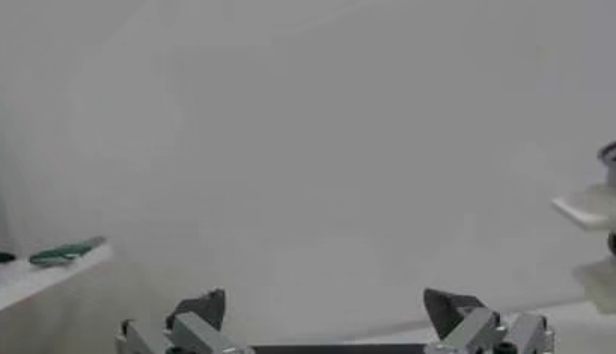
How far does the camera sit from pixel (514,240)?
about 64.5 centimetres

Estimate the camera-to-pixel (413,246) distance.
about 66.8 centimetres

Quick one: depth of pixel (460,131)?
about 64.1 centimetres

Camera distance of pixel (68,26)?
about 72.4 centimetres

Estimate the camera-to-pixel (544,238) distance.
about 63.9 centimetres

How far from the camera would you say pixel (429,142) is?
about 64.8 centimetres

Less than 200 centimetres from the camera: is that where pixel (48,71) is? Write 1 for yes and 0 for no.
1

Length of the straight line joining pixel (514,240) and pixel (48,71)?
about 70.8 centimetres

